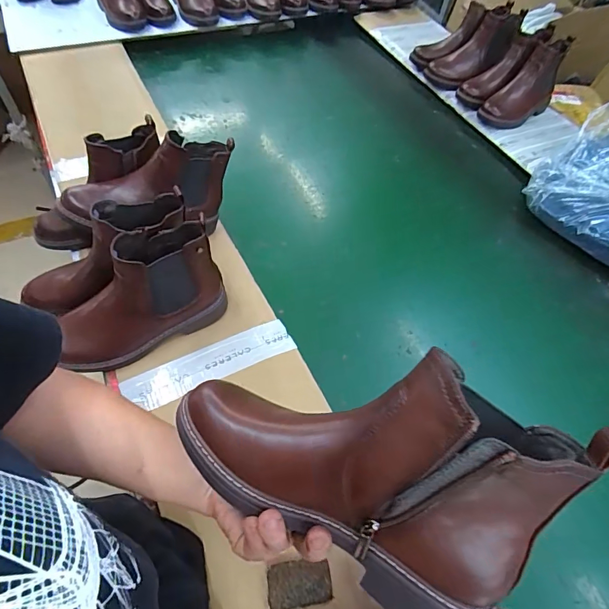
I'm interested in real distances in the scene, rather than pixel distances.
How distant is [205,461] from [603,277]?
861 mm

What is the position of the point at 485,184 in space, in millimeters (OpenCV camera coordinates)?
(407, -269, 917)

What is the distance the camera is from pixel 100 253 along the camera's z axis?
556 mm

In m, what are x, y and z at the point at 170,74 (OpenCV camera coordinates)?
(-0.359, -0.617, 1.095)

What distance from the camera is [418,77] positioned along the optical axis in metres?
1.113

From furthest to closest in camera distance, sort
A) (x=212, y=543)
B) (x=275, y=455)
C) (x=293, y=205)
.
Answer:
(x=293, y=205) > (x=212, y=543) > (x=275, y=455)

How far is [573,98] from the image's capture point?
1.320 meters

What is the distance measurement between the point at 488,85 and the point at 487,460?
1077mm

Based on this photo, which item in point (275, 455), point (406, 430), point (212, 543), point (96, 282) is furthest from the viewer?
point (96, 282)

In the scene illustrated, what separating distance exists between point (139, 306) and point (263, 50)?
0.988m

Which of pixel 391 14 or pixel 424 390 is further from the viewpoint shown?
pixel 391 14

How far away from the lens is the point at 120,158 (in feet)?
2.098

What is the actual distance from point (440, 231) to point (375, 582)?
71.7cm

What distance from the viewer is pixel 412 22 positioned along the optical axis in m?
1.311

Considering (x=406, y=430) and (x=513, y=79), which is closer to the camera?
(x=406, y=430)

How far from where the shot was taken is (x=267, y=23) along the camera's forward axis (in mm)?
1205

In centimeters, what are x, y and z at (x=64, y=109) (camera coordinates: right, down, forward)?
(-59.4, -48.2, 101.2)

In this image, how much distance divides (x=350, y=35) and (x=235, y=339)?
1126 mm

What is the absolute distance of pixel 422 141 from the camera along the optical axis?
98.1 centimetres

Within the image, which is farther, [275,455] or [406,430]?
[275,455]

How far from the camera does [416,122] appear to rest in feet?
3.333

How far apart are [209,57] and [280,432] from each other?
3.891 ft

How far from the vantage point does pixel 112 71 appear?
1.040 meters
